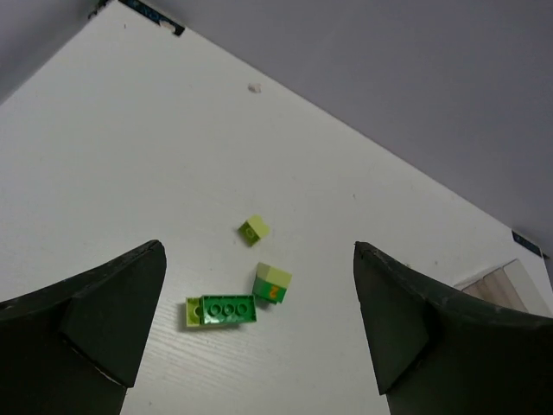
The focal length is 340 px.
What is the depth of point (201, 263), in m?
0.425
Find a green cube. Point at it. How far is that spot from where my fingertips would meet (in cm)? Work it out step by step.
Where the fingertips would meet: pixel (257, 249), depth ~ 14.9 cm
Green cube: pixel (254, 229), depth ~ 44.6 cm
Forward = object depth - fingertip depth = 44.6 - 14.9 = 29.7 cm
Right of the fingertips ~ -1.5 cm
Down from the fingertips ~ 0.8 cm
Distance = sqrt(forward**2 + right**2 + down**2) = sqrt(29.7**2 + (-1.5)**2 + 0.8**2) = 29.7 cm
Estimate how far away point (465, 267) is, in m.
0.673
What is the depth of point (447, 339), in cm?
7.0
